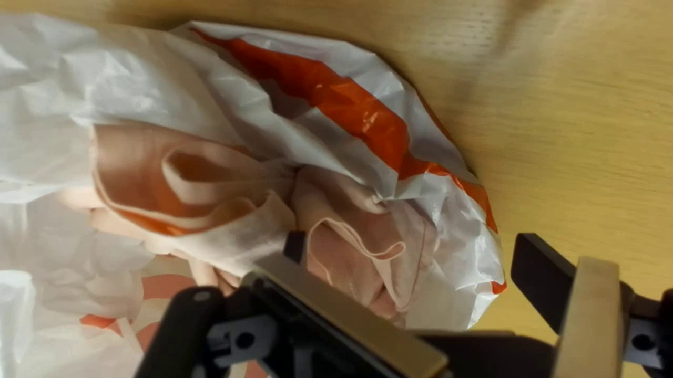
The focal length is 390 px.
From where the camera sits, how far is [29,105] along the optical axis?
132 mm

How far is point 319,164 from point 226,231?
57mm

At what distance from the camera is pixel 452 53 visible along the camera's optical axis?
176 mm

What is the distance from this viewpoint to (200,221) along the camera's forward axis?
142 millimetres

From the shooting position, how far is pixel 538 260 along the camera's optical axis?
0.470 feet

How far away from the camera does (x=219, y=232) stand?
0.14m

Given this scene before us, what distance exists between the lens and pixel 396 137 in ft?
0.62

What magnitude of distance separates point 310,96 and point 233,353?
0.408ft

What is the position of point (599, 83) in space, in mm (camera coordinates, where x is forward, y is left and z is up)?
(174, -118, 49)

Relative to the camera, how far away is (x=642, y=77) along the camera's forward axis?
0.554 ft

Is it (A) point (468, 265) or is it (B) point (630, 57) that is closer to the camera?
(B) point (630, 57)

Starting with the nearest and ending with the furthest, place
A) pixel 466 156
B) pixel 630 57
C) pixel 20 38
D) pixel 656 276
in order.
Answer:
pixel 20 38, pixel 630 57, pixel 466 156, pixel 656 276

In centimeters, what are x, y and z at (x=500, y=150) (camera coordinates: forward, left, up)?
(21.8, -9.2, 2.3)

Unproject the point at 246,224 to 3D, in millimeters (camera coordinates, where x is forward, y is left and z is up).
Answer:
(148, 35, -13)

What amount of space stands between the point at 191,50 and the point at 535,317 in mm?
384

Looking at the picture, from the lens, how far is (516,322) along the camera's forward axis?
1.314 ft

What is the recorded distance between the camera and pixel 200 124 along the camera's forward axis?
6.14 inches

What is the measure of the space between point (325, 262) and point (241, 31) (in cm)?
11.4

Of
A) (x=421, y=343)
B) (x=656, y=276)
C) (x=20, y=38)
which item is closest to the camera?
(x=421, y=343)

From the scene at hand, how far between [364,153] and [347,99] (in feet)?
0.09

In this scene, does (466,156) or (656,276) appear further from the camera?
(656,276)

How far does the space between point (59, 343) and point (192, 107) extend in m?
0.17

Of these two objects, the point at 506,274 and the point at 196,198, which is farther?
the point at 506,274
